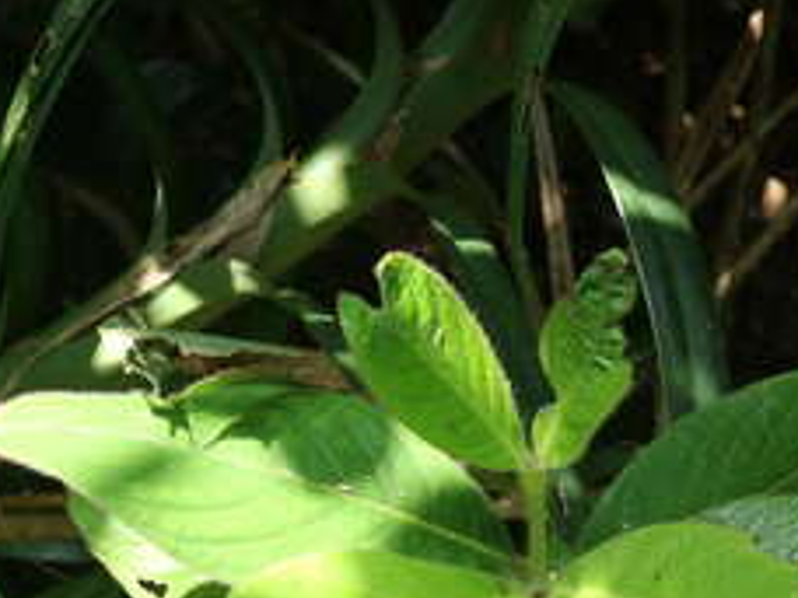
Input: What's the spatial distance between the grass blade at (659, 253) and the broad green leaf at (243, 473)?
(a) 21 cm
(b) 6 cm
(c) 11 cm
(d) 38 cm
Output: c
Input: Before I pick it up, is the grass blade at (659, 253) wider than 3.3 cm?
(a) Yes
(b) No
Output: b
